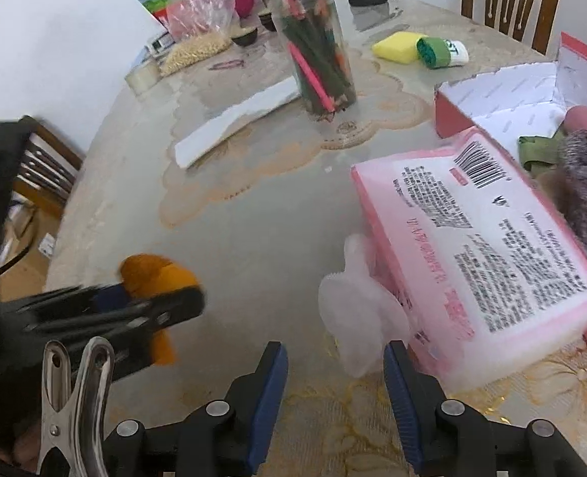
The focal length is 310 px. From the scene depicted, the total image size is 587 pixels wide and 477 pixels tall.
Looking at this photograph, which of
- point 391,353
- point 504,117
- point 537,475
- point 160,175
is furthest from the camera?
point 160,175

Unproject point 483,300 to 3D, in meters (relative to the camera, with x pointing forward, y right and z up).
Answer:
(0.106, 0.076, -0.024)

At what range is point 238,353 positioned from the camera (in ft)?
0.642

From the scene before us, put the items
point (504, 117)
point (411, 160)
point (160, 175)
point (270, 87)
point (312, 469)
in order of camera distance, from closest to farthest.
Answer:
point (312, 469)
point (411, 160)
point (504, 117)
point (160, 175)
point (270, 87)

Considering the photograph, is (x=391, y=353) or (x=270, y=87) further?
(x=270, y=87)

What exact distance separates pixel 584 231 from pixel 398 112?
21.9 centimetres

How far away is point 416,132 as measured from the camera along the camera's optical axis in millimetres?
258

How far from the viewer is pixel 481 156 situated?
155mm

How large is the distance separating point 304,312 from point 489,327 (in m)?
0.120

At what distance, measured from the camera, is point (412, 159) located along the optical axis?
17.7 centimetres

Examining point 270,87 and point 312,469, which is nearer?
point 312,469

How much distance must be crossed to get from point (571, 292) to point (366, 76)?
13.35 inches

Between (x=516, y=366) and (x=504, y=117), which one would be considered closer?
(x=516, y=366)

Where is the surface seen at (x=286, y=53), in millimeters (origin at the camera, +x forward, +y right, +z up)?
(277, -13, 189)

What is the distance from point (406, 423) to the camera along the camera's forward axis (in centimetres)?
7.1

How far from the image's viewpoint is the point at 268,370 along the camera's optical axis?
0.093 m

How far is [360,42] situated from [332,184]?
328 millimetres

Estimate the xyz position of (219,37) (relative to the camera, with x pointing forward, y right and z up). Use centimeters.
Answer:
(59.6, -18.5, 46.7)

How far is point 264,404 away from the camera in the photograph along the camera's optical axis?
0.078 metres

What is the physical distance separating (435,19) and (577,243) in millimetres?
543

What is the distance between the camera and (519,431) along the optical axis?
0.055m

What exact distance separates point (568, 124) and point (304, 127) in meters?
0.266

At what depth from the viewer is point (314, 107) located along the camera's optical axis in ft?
1.028
